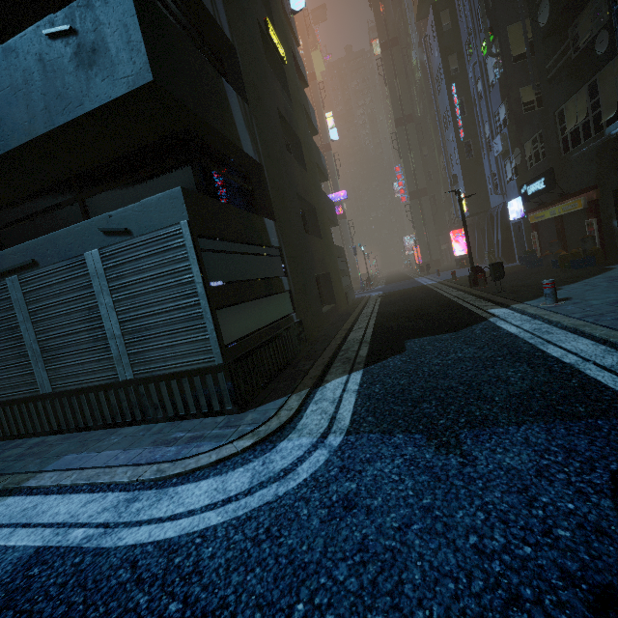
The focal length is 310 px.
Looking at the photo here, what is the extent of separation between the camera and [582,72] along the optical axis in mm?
11070

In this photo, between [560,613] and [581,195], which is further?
[581,195]

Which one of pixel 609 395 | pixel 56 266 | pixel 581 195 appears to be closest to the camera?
pixel 609 395

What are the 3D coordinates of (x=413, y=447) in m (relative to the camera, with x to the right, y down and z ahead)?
(1.01, 1.33, 2.97)

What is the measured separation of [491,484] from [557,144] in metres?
16.8

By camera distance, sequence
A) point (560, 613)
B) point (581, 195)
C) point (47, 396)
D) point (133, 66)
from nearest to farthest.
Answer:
point (560, 613)
point (133, 66)
point (47, 396)
point (581, 195)

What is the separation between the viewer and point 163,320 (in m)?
4.84

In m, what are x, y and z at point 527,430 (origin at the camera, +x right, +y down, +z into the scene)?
(2.01, 1.11, 2.84)

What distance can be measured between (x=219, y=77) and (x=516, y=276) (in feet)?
43.2

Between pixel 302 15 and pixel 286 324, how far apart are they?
162 feet

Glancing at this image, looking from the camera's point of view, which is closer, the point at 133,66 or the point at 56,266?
the point at 133,66

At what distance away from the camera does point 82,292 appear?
516cm

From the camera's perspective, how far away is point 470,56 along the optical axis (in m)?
21.1

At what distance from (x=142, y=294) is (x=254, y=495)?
11.6ft

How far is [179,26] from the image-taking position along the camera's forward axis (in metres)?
6.40

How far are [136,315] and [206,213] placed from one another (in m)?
1.98

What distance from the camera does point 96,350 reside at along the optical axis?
5.26 metres

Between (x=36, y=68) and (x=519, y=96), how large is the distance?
20776 millimetres

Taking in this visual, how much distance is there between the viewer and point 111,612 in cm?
197

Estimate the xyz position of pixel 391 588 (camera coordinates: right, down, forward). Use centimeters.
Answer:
(46, 156, 173)

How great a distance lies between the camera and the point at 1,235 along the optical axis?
732 cm

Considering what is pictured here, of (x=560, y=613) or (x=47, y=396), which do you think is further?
(x=47, y=396)

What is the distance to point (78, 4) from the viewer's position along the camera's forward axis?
4.51 m
